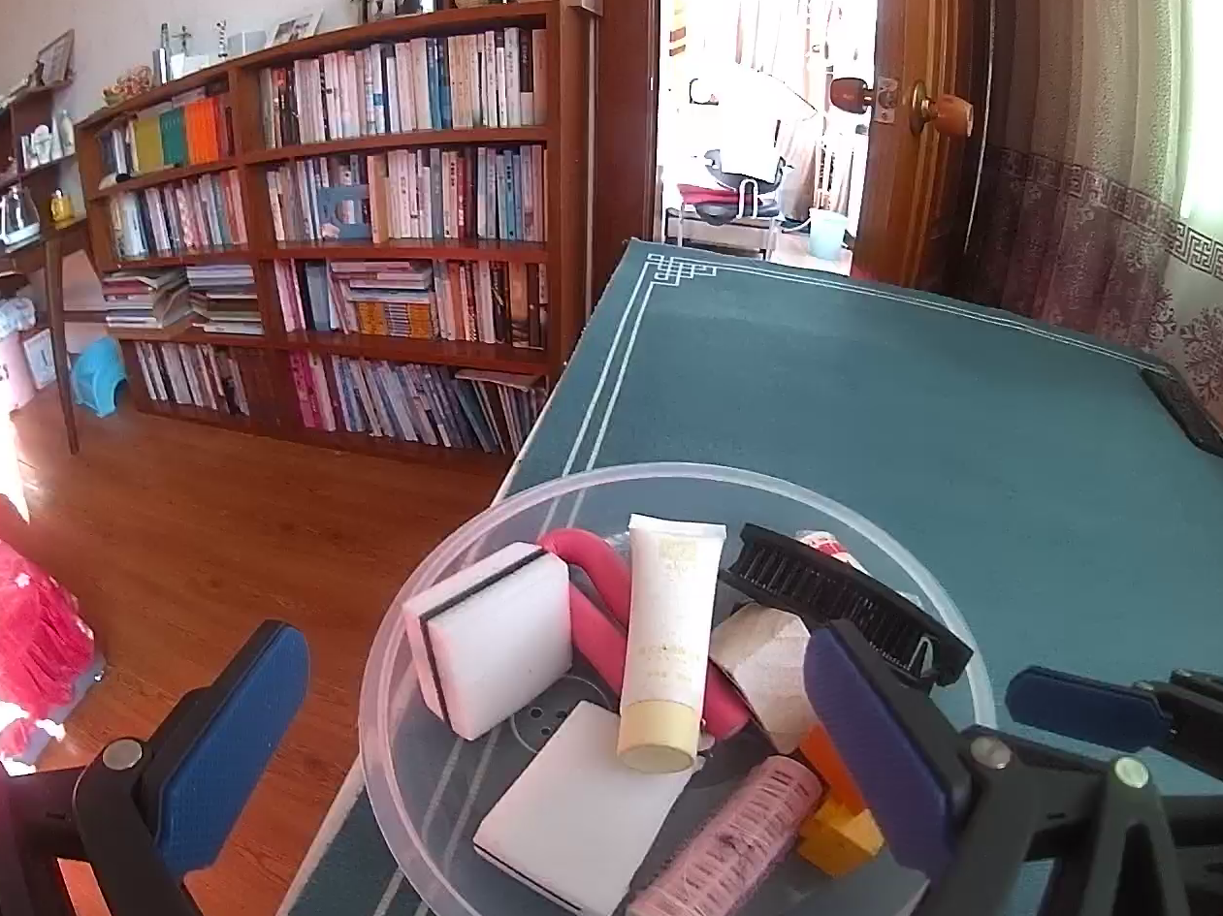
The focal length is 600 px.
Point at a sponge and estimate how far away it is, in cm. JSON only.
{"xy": [493, 641], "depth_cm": 18.0}
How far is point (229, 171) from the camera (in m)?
1.213
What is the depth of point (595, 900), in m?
0.125
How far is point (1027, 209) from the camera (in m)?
0.645
